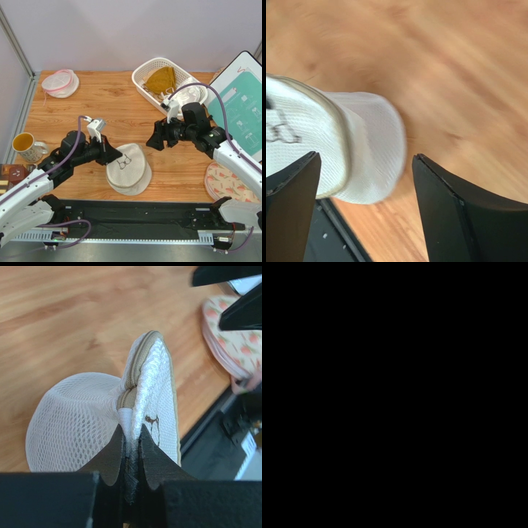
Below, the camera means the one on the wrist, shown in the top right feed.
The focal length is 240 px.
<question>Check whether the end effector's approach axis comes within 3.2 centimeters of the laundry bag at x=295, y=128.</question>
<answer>No</answer>
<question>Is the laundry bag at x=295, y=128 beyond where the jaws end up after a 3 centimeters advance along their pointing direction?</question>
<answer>Yes</answer>
